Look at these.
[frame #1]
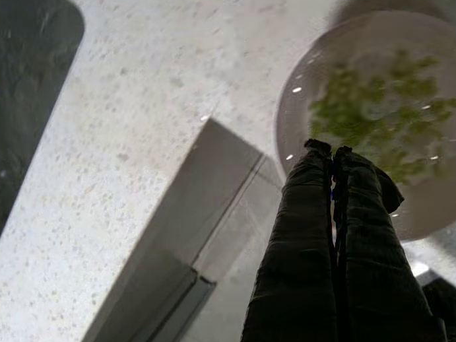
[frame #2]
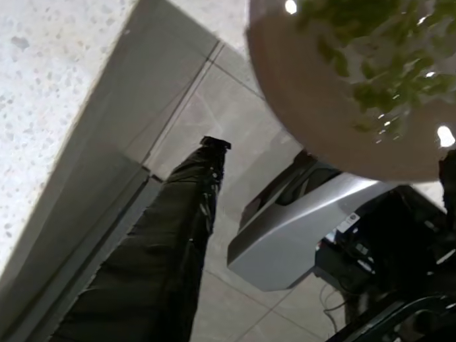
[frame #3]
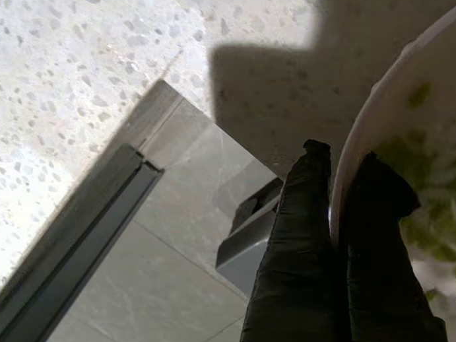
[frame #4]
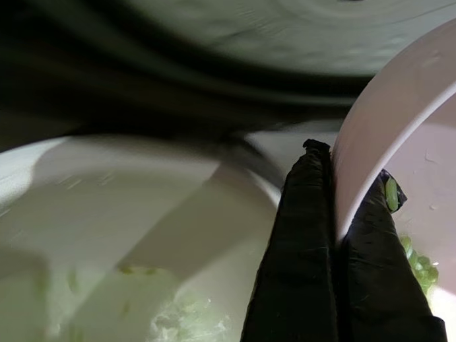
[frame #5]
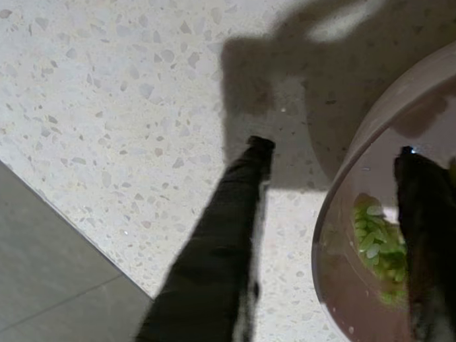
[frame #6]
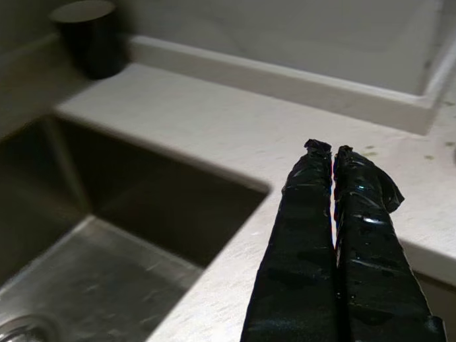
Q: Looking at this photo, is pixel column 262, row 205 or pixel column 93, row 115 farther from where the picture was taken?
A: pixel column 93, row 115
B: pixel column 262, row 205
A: A
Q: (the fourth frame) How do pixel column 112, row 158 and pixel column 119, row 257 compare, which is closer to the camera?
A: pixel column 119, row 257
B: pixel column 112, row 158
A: B
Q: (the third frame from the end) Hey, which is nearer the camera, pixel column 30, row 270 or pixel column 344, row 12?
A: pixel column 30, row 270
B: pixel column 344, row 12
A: B
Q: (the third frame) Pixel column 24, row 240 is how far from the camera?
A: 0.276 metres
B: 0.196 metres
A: B
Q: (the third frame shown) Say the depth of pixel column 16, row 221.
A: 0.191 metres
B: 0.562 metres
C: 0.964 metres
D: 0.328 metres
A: A
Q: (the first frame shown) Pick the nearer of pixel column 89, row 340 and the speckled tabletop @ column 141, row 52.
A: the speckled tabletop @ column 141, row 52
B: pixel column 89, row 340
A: A
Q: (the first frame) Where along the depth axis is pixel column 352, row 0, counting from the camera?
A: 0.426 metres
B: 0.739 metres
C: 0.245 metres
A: C
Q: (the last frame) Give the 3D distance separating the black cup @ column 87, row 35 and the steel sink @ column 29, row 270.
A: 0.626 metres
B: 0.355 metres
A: B
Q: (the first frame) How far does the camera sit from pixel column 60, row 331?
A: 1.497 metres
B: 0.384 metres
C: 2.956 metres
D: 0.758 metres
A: B
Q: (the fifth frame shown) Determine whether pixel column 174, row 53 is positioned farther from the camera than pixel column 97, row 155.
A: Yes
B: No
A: B
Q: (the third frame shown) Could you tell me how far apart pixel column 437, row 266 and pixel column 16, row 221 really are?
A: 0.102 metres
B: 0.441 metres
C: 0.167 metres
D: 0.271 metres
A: C
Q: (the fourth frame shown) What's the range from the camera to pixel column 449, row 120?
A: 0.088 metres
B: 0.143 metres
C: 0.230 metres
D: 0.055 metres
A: B
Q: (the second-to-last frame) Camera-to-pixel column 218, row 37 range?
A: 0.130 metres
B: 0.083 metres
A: A
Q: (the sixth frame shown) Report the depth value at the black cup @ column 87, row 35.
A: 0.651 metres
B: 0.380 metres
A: A
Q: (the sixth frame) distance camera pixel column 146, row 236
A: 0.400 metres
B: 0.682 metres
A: B
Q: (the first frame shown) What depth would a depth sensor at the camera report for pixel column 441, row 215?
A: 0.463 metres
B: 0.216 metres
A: B
